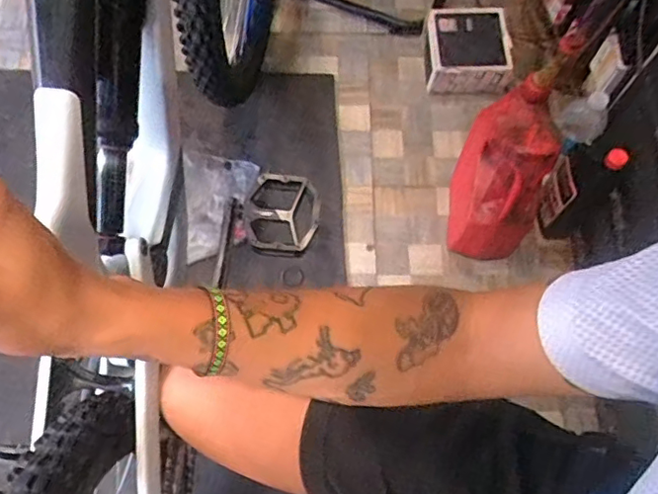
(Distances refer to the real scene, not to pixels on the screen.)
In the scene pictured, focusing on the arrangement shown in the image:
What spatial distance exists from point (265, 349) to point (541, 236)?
1.01 metres

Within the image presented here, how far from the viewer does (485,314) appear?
383 mm

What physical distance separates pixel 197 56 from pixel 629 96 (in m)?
0.72

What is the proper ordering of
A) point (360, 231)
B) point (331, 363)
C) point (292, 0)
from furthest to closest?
point (292, 0) > point (360, 231) > point (331, 363)

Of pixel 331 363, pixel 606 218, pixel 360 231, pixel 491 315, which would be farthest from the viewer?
pixel 360 231

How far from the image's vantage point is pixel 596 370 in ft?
1.05

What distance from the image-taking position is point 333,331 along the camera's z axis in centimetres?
34.7

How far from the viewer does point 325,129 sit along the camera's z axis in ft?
4.23

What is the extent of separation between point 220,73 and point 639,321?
840mm

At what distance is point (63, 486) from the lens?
1.382 feet

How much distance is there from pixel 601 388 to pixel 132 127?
0.43 metres

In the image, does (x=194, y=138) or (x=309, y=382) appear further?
(x=194, y=138)

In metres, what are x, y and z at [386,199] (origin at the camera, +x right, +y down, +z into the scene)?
(0.121, -0.100, 1.234)

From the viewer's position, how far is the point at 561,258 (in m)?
1.22

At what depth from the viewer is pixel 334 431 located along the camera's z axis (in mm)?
484

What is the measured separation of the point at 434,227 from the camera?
1.20 meters

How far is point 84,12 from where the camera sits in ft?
1.32

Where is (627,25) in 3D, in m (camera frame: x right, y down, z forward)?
(0.563, -0.416, 1.149)

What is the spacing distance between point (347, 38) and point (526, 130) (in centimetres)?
59.4

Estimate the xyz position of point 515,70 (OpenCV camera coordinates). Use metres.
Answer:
(0.406, -0.383, 1.308)

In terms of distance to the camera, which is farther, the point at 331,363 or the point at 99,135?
the point at 99,135

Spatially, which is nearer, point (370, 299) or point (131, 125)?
point (370, 299)

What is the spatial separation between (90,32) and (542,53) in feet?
3.82
